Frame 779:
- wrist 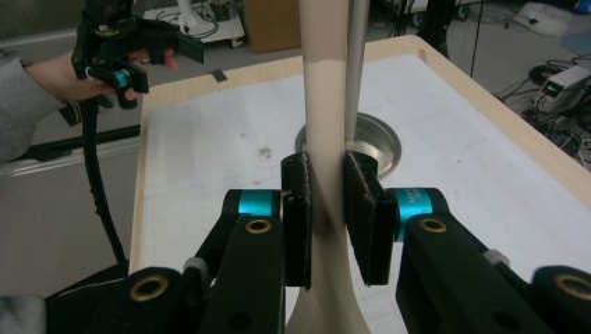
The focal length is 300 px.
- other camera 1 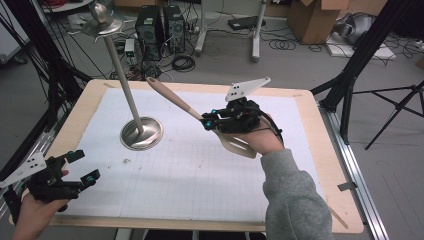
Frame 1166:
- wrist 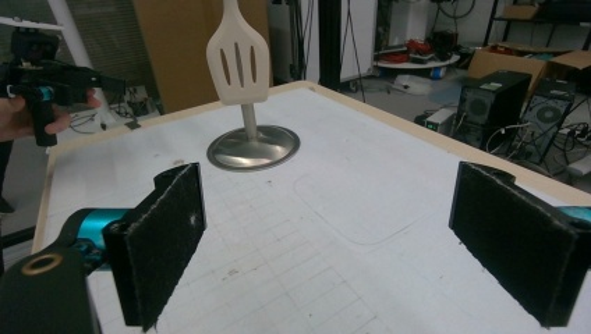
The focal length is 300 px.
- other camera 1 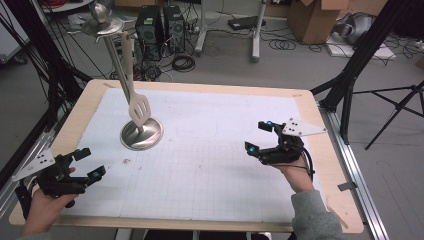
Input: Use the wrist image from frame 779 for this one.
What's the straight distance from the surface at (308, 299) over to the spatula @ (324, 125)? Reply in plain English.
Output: Roughly 70 mm.
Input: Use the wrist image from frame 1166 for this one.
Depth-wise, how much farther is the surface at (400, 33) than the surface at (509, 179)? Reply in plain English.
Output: The gap is 2838 mm.
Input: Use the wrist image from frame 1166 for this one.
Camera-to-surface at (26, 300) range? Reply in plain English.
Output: Close to 47 mm.
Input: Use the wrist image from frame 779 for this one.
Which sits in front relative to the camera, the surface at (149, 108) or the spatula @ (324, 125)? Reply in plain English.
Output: The spatula @ (324, 125) is closest.
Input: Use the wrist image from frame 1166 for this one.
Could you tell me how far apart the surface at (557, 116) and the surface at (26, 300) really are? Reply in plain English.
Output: The distance is about 1778 mm.
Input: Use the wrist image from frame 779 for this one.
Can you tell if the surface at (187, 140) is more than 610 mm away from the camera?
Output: no
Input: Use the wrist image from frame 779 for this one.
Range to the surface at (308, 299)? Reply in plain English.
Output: Around 121 mm.
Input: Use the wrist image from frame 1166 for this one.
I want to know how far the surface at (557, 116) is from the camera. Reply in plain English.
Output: Close to 1331 mm.
